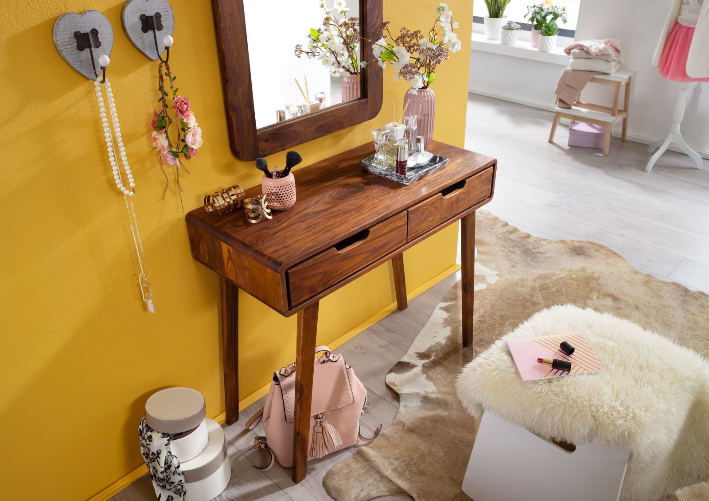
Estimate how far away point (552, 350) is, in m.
1.572
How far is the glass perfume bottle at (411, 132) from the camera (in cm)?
188.6
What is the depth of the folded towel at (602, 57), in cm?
393.6
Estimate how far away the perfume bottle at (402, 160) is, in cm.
175.6
